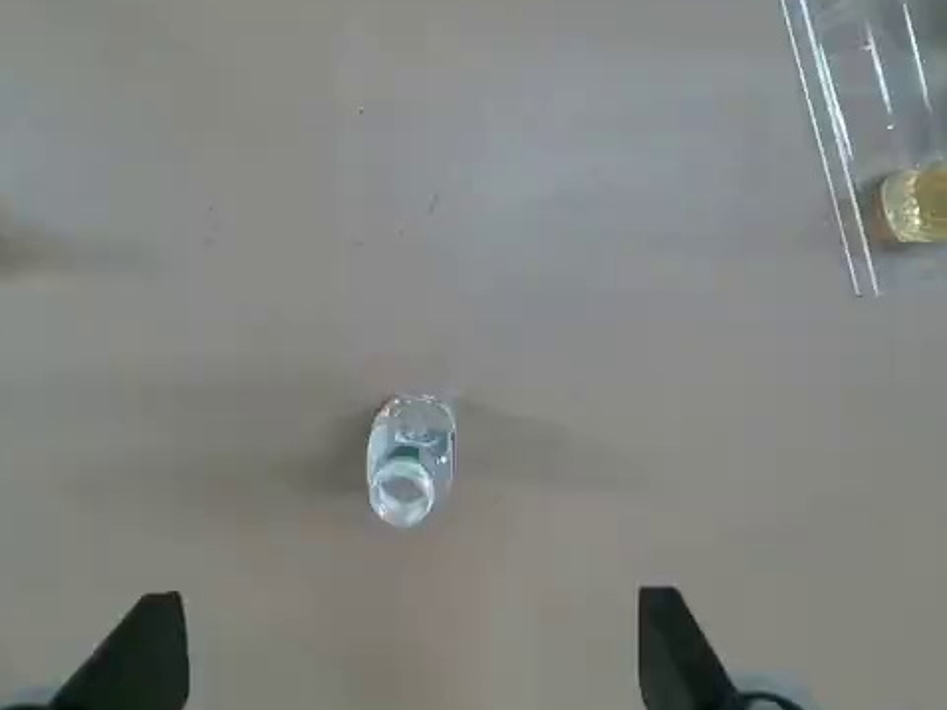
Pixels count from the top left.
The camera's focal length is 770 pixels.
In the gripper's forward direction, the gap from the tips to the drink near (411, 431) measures 16.0 inches.
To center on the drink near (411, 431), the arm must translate left.
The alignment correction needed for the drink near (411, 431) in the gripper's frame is 1.2 inches to the left and 2.8 inches down.
